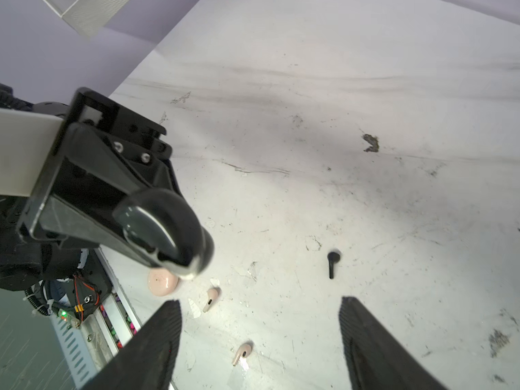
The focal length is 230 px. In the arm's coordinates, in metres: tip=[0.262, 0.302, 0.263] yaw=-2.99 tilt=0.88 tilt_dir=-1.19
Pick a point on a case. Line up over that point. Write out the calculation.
Case: at (161, 225)
Spot straight below the gripper: (305, 290)
Offset right in the image ~ -0.038 m
Offset up in the image ~ 0.031 m
Image right, in the arm's axes = (cos(yaw), sin(yaw)) = (cos(-2.99), sin(-2.99)) = (-0.989, -0.151)
Image up, in the arm's axes = (-sin(yaw), cos(yaw)) = (0.151, -0.989)
Move = offset right * image right + offset up * image up = -0.038 * (-0.989, -0.151) + 0.031 * (0.151, -0.989) = (0.042, -0.025) m
New position = tip + move = (0.262, 0.302) + (0.042, -0.025) = (0.304, 0.277) m
Distance to move = sqrt(0.042**2 + (-0.025)**2) = 0.049 m
Lined up before the move (within 0.02 m)? 0.049 >= 0.02, so no
